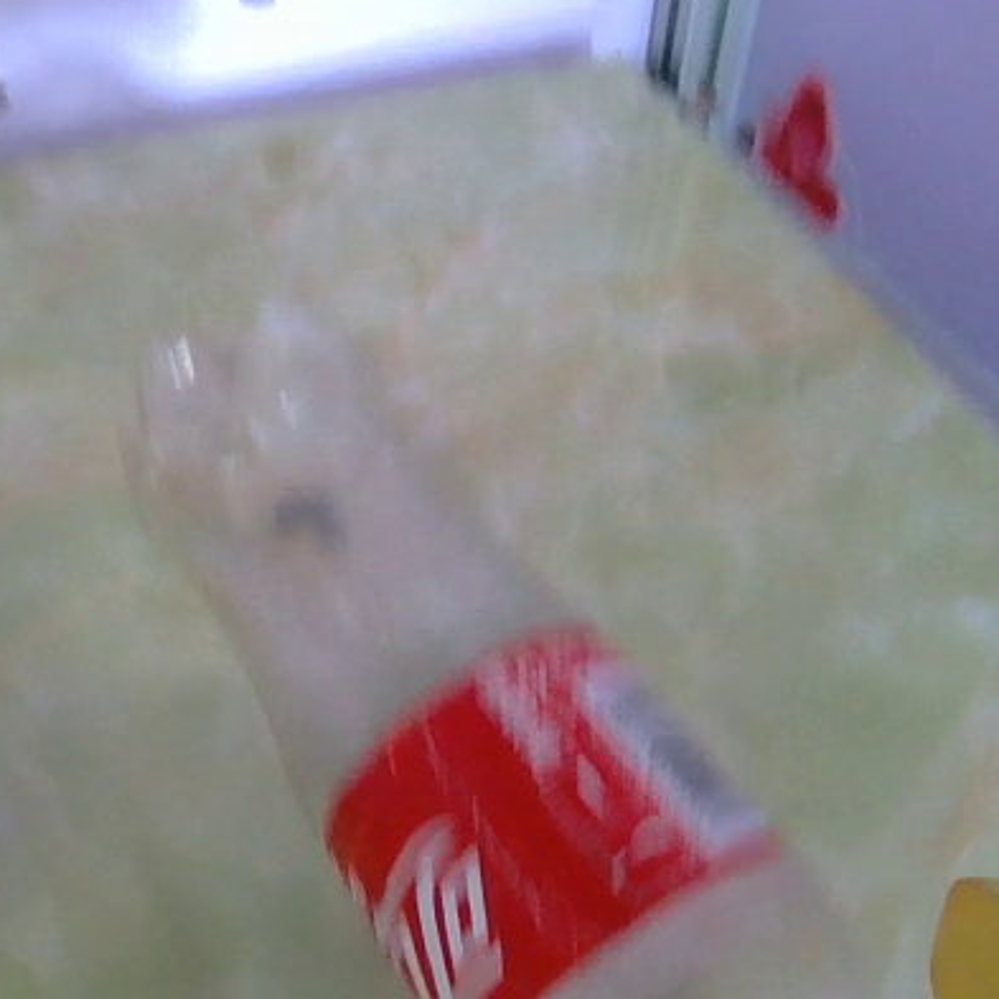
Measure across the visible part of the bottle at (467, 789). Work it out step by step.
Actual size ≈ 5.7 cm
Edges: (336, 863), (647, 688)
Size in pixels = √((647 − 336)² + (863 − 688)²) = 357 px
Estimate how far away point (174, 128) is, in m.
0.41
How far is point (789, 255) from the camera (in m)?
0.33
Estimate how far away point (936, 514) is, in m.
0.25
